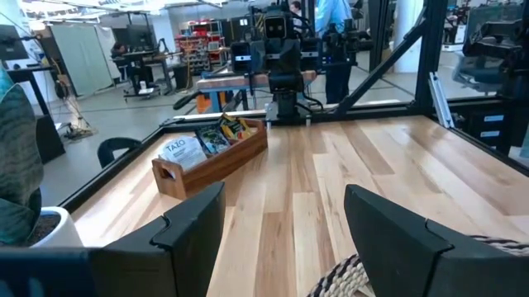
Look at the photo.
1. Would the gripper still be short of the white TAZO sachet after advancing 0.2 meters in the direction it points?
Yes.
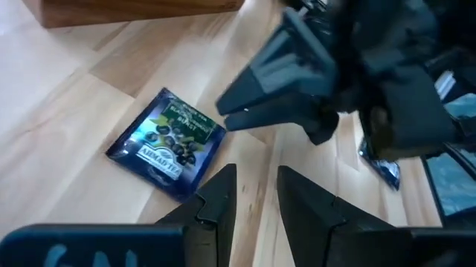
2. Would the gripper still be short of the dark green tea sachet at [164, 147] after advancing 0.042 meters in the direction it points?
Yes.
